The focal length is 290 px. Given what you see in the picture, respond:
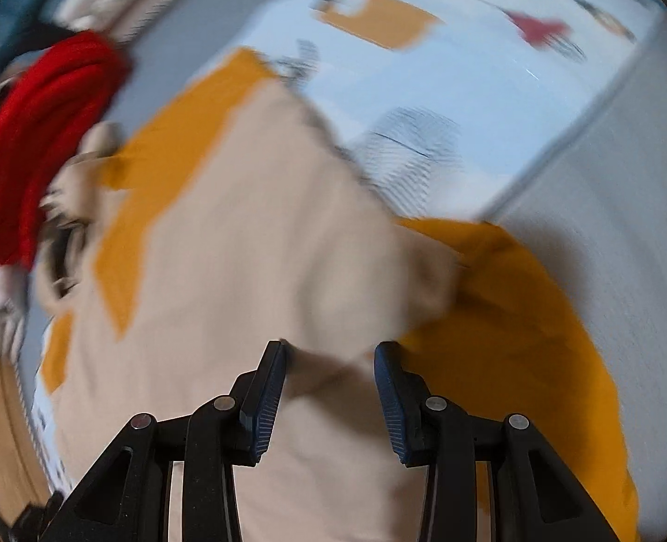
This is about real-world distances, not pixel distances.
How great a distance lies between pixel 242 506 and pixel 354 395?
0.115 metres

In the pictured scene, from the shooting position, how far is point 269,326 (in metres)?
0.129

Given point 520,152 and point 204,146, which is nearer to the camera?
point 520,152

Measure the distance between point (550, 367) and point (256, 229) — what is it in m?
0.151

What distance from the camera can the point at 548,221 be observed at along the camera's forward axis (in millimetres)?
103

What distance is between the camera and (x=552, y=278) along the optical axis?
99mm

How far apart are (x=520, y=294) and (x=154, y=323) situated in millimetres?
208

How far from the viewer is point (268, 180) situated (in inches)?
5.58

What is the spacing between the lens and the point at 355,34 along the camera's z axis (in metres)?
0.162

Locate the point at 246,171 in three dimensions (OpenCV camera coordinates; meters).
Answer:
(-0.048, -0.056, 0.148)

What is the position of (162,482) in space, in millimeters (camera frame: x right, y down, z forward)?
(-45, 57, 51)

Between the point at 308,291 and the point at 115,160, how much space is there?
28.7cm

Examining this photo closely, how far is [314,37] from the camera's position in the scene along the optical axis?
17.6 cm

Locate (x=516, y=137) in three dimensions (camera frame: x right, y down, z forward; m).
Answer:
(0.094, -0.069, 0.113)

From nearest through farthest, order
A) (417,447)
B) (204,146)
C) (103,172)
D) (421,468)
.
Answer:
(417,447)
(421,468)
(204,146)
(103,172)

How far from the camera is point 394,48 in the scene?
14.8 cm

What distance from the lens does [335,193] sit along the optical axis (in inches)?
4.95

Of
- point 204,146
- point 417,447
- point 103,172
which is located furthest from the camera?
point 103,172

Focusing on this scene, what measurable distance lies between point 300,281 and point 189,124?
0.591 ft

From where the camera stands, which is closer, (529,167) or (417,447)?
(417,447)

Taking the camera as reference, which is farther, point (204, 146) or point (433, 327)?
point (204, 146)

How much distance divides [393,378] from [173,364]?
140mm

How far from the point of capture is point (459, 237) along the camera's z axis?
10.9 cm
